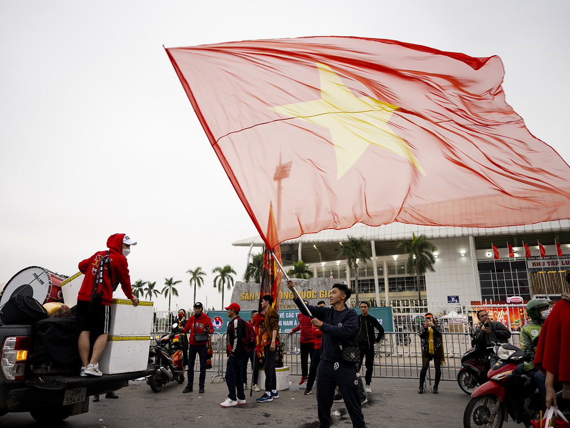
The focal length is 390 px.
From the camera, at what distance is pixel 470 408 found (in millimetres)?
4781

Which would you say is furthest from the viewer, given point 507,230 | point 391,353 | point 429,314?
point 507,230

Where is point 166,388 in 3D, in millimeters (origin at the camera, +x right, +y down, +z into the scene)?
(-2814, 4137, 9283)

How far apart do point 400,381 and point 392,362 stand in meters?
1.36

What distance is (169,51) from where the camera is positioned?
16.3 ft

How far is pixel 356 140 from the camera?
17.6 feet

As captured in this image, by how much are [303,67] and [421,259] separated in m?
49.1

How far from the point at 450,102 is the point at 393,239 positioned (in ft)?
163

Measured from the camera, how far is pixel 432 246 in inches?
2021

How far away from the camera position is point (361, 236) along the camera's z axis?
2125 inches

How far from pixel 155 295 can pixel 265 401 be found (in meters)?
77.8

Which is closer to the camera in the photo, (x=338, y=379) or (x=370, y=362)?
(x=338, y=379)

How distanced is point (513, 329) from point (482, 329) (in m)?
14.9

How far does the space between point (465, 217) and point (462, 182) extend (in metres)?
0.50

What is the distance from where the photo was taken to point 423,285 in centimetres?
6049

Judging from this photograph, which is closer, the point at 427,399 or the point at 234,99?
the point at 234,99

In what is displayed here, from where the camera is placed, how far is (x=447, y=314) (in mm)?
28493

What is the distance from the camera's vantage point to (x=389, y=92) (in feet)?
17.2

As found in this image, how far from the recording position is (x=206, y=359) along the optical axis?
346 inches

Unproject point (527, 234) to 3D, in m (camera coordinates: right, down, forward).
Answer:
(31.01, 2.64, 49.45)

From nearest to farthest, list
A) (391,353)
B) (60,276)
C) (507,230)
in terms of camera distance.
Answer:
(60,276) → (391,353) → (507,230)

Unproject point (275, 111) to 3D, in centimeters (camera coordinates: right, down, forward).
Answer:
(-13, -134, 508)

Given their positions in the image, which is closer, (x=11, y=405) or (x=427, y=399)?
(x=11, y=405)
